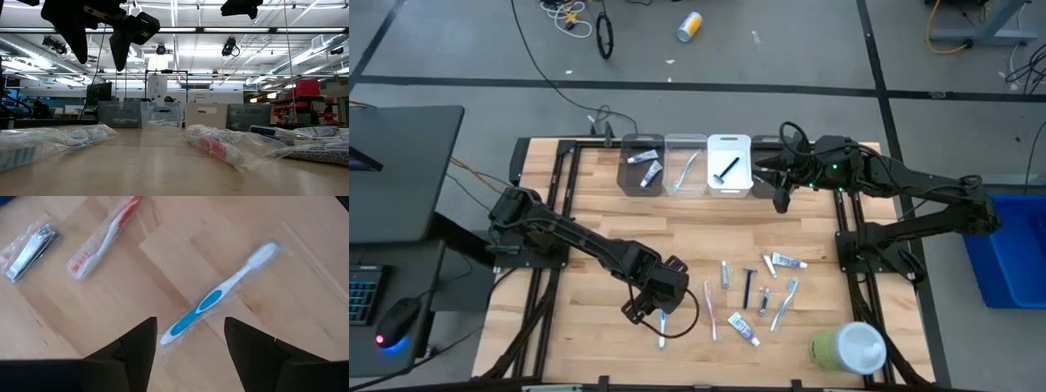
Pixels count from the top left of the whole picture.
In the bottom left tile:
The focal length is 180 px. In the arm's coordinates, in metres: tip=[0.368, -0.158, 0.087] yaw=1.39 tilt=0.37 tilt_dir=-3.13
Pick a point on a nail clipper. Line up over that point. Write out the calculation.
Nail clipper: at (30, 248)
Where the gripper would land: (191, 314)
Gap right in the image ≈ -0.177 m
Gap up in the image ≈ 0.074 m
Image right, in the arm's axes = (cos(yaw), sin(yaw)) = (cos(1.39), sin(1.39)) = (0.180, 0.984)
Image up, in the arm's axes = (-sin(yaw), cos(yaw)) = (-0.984, 0.180)
Move = gap right · image right + gap up · image up = -0.177 · (0.180, 0.984) + 0.074 · (-0.984, 0.180) = (-0.105, -0.161) m
New position = tip + move = (0.368, -0.158) + (-0.105, -0.161) = (0.263, -0.319) m
Distance to move = √((-0.105)² + (-0.161)²) = 0.192 m
Already lined up (within 0.02 m)? 0.192 ≥ 0.02, so no
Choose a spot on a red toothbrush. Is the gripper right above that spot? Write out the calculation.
Red toothbrush: at (104, 236)
Where the gripper would land: (191, 314)
Gap right in the image ≈ -0.098 m
Gap up in the image ≈ 0.089 m
Image right, in the arm's axes = (cos(yaw), sin(yaw)) = (cos(1.39), sin(1.39)) = (0.180, 0.984)
Image up, in the arm's axes = (-sin(yaw), cos(yaw)) = (-0.984, 0.180)
Move = gap right · image right + gap up · image up = -0.098 · (0.180, 0.984) + 0.089 · (-0.984, 0.180) = (-0.105, -0.080) m
New position = tip + move = (0.368, -0.158) + (-0.105, -0.080) = (0.263, -0.238) m
Distance to move = √((-0.105)² + (-0.080)²) = 0.132 m
Lined up (within 0.02 m)? 0.132 ≥ 0.02, so no
